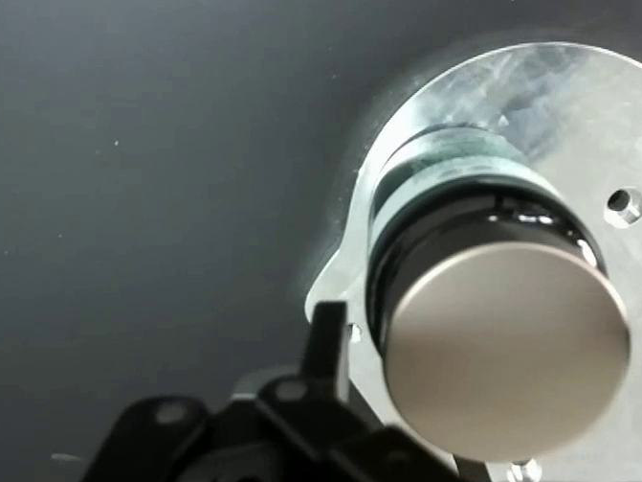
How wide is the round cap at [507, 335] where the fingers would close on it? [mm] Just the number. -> 52
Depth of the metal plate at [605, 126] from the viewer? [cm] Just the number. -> 25.3
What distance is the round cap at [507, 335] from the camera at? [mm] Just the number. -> 149
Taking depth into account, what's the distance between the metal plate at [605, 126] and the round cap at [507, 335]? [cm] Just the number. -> 13.3
